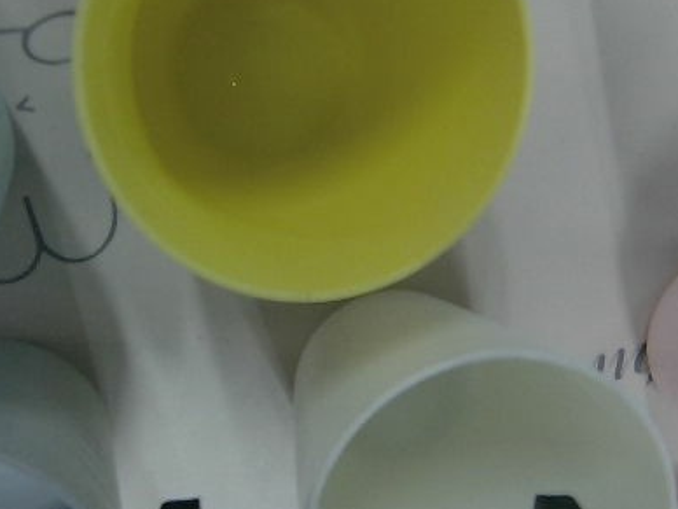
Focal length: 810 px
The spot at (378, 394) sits 6.1 inches from the camera.
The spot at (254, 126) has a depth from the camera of 8.3 inches.
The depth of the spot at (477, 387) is 9.1 inches.
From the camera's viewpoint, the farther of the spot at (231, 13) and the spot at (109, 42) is the spot at (231, 13).
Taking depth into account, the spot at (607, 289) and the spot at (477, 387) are 2.0 inches apart.
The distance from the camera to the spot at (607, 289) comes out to 9.7 inches.
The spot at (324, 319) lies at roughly 9.1 inches from the camera.
